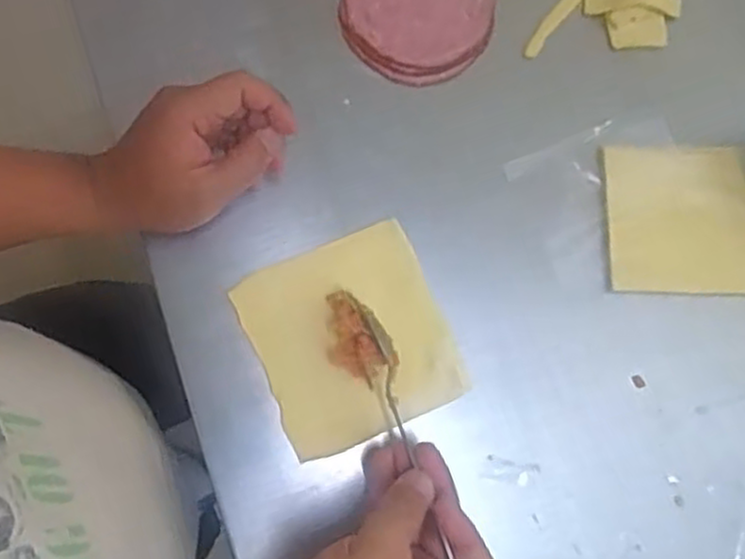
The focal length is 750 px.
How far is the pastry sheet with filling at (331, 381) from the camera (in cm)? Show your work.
Endpoints: (302, 253), (378, 437)
Real span ≈ 12.7 cm
Span in pixels = √((378 − 302)² + (437 − 253)²) = 199 px
Depth = focal length × real span / span in pixels = 750 × 12.7 / 199 = 47.9 cm
